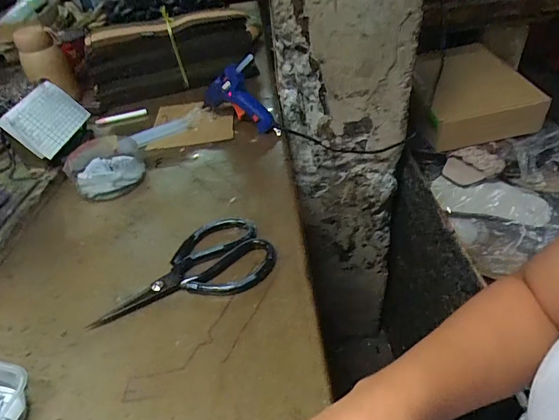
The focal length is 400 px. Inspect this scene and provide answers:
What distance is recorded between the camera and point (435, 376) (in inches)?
10.31

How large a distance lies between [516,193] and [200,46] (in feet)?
2.214

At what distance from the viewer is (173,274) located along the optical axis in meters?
0.413

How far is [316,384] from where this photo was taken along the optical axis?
320mm

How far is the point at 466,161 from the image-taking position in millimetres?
773

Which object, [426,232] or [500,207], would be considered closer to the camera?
[426,232]

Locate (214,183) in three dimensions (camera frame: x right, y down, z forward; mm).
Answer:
(-87, -36, 532)

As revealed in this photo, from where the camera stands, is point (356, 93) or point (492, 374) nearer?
point (492, 374)

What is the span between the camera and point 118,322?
37.9 centimetres

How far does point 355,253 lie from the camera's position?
870mm

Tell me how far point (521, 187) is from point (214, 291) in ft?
2.279

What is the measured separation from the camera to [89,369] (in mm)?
347

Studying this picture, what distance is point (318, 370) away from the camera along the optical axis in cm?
32.9

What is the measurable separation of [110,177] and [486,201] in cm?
67.5

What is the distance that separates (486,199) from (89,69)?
0.785 metres

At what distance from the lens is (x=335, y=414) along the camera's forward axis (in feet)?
0.781

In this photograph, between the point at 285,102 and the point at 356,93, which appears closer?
the point at 356,93

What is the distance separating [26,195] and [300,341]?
1.391 ft

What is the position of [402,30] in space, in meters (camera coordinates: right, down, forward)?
(0.171, -0.250, 0.554)

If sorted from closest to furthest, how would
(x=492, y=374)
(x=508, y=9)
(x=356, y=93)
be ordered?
(x=492, y=374), (x=356, y=93), (x=508, y=9)

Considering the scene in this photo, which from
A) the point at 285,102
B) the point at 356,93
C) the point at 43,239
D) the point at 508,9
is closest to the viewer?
the point at 43,239

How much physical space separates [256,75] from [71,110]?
33.9 centimetres

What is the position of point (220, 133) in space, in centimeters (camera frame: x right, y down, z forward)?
(-9.3, -12.2, 63.3)
